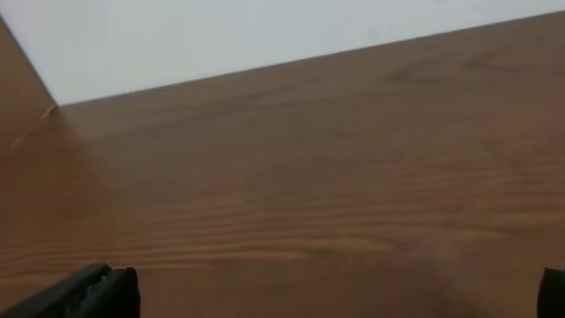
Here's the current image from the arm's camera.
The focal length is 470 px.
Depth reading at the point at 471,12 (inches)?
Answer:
21.6 inches
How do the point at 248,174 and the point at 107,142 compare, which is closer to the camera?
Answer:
the point at 248,174
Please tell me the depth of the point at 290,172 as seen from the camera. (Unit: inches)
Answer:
16.8 inches
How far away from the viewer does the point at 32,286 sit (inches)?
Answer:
16.2 inches
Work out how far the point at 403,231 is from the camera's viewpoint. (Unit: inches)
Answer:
12.9 inches
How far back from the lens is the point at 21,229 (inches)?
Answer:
19.4 inches
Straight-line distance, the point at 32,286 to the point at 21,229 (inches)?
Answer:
4.0 inches
